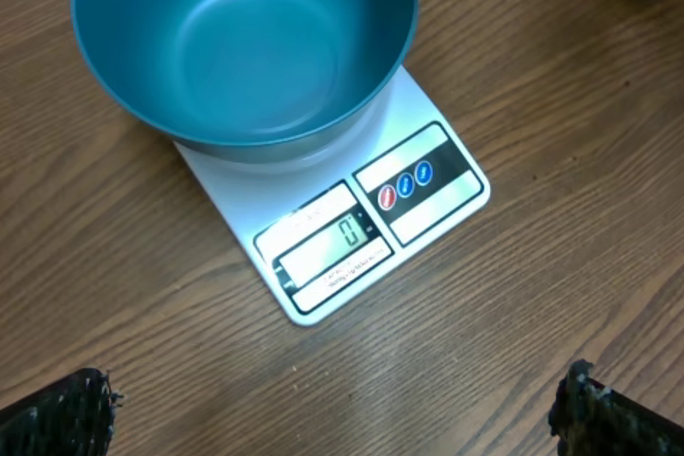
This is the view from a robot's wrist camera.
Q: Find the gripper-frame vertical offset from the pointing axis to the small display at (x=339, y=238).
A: down by 2.2 inches
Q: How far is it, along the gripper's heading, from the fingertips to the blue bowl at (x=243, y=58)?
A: 9.1 inches
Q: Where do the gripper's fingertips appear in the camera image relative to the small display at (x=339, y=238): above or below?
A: below
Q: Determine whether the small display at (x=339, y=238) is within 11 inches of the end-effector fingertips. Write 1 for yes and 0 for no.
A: 1
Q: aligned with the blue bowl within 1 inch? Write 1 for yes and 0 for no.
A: 0
